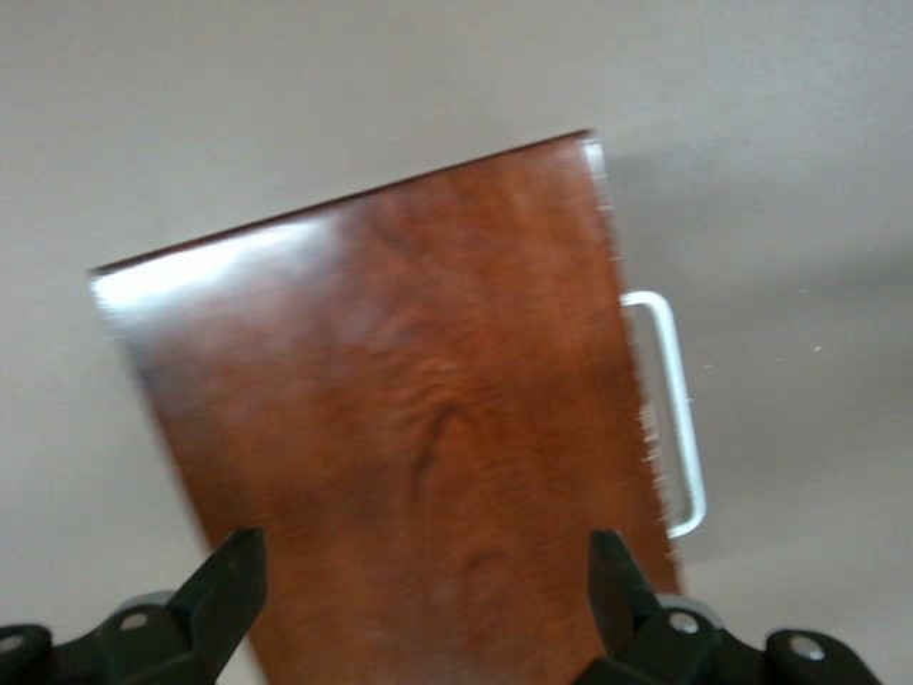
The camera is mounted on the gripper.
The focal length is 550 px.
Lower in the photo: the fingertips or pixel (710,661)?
Pixel (710,661).
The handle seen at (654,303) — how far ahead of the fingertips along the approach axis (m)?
0.327 m.
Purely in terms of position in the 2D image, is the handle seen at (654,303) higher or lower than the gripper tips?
Higher.
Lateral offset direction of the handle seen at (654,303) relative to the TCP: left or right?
Right.
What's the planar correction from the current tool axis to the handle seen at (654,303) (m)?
Right: 0.179 m and up: 0.074 m.
